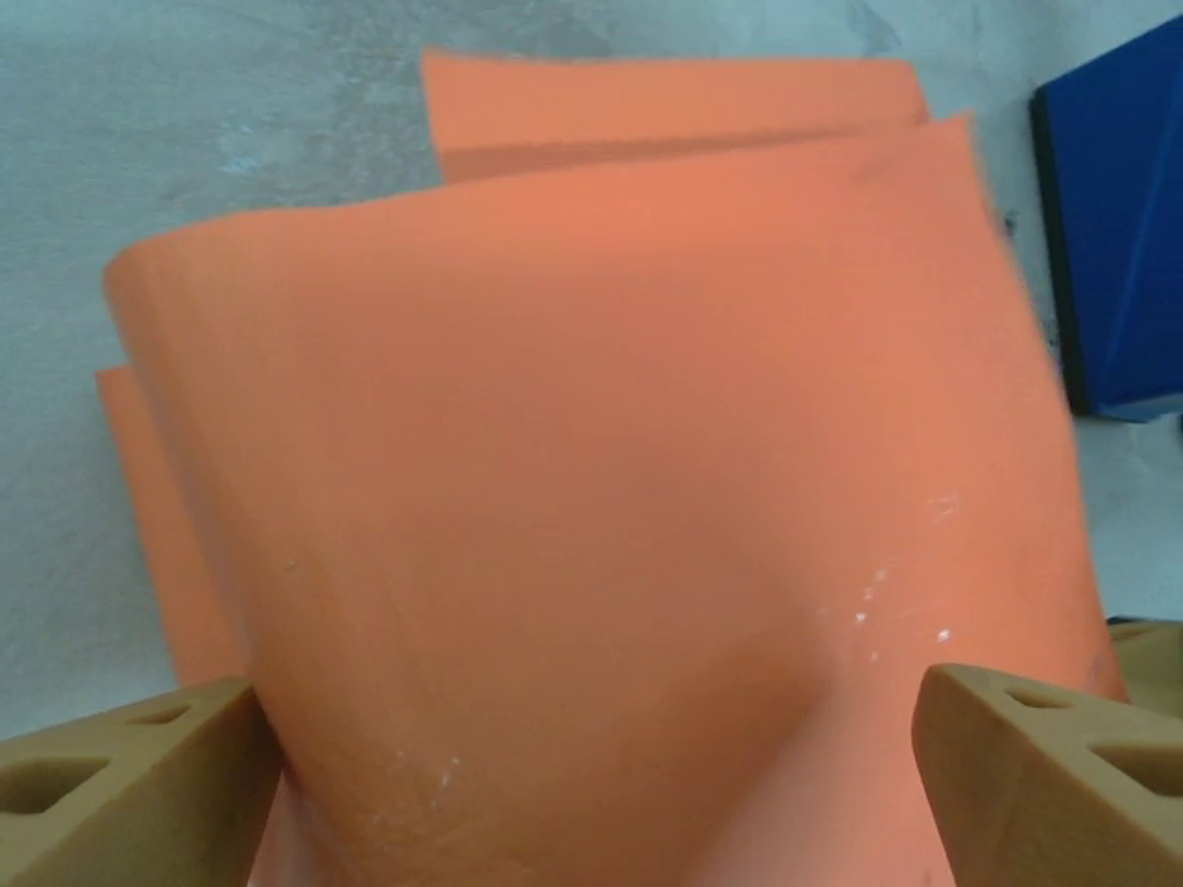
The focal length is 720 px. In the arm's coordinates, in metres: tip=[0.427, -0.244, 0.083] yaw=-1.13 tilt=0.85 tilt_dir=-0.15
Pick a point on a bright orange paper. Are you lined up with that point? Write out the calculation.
Bright orange paper: at (601, 568)
Going straight down, the gripper lands at: (577, 698)
Error right in the picture ~ 0.004 m
Error up in the picture ~ 0.018 m
Picture right, in the arm's axes = (cos(yaw), sin(yaw)) = (cos(-1.13), sin(-1.13)) = (0.427, -0.904)
Picture up, in the arm's axes = (-sin(yaw), cos(yaw)) = (0.904, 0.427)
Move = error right * picture right + error up * picture up = 0.004 * (0.427, -0.904) + 0.018 * (0.904, 0.427) = (0.018, 0.004) m
Target = tip + move = (0.427, -0.244) + (0.018, 0.004) = (0.445, -0.240) m
Distance to move = sqrt(0.018**2 + 0.004**2) = 0.018 m
Lined up (within 0.02 m)? 0.018 < 0.02, so yes
